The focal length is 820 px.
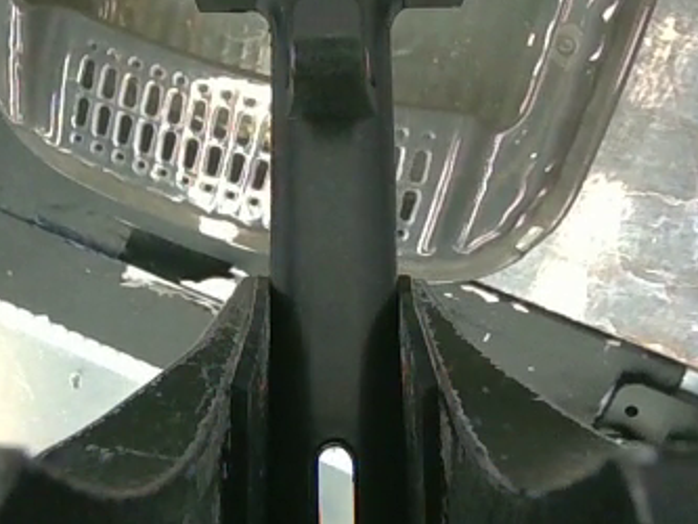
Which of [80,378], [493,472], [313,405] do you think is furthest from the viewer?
[80,378]

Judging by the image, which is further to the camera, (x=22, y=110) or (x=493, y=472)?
(x=22, y=110)

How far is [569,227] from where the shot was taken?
0.374 meters

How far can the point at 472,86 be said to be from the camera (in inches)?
14.09

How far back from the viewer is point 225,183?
12.89 inches

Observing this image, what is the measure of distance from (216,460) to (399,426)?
0.055m

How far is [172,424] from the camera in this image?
8.7cm

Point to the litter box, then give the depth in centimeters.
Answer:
(520, 177), 28.7 centimeters

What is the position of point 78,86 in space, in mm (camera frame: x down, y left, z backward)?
(-71, 110, -328)

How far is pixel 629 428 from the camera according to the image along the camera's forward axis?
39.4cm

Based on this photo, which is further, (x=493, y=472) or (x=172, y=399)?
(x=172, y=399)

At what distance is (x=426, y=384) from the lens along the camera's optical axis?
0.332 ft

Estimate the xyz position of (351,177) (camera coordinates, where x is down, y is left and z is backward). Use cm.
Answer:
(-1.4, 0.0, -13.4)

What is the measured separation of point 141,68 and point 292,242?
0.217m

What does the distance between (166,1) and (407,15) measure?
0.114 m

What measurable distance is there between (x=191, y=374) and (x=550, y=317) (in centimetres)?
31.2

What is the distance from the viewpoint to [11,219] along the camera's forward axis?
44.6cm

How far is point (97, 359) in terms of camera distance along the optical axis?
0.467 meters
